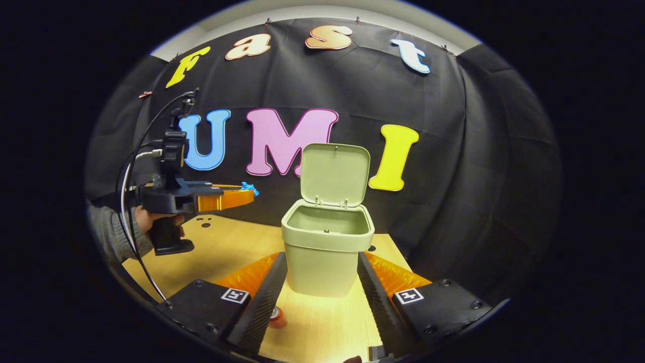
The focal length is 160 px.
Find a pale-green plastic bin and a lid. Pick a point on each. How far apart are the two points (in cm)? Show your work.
Pale-green plastic bin: at (328, 226), depth ≈ 52.8 cm
Lid: at (334, 165), depth ≈ 44.9 cm
Gap across the image ≈ 21.8 cm
Depth gap = 52.8 − 44.9 = 7.9 cm
Total distance = √(gap across the image² + depth gap²) = √(21.8² + 7.9²) = 23.2 cm
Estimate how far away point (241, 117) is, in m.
0.527
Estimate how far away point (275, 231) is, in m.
0.757
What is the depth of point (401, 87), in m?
0.464
